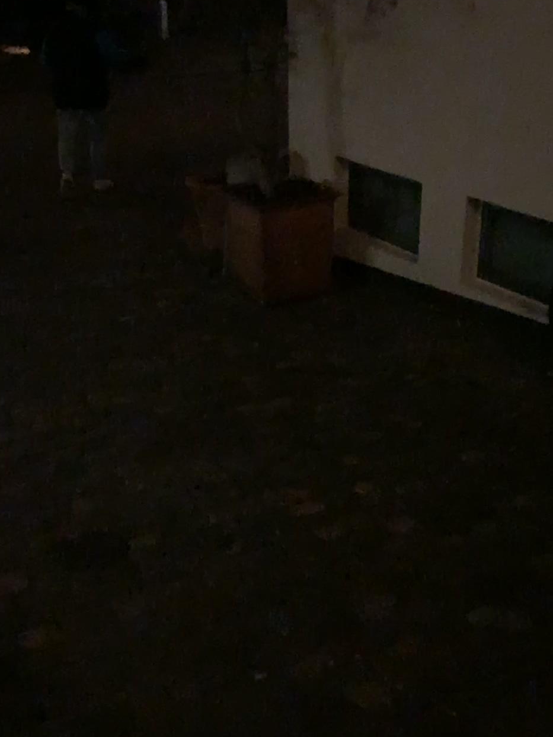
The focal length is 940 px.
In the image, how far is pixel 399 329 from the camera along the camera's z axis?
445cm

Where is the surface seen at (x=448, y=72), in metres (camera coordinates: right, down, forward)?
(0.79, -1.37, 4.27)

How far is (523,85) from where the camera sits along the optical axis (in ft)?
12.7

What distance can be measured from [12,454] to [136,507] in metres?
0.63

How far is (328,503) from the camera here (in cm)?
287

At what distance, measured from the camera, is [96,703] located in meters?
2.04

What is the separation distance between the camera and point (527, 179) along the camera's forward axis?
400cm

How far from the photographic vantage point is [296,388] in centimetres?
378

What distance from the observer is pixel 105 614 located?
2.35 metres

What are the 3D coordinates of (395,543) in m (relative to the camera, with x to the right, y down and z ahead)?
(0.33, 0.49, 2.63)

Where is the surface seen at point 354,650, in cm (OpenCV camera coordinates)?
(18, 65, 218)

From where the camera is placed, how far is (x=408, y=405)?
358 centimetres

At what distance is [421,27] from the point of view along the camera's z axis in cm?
437
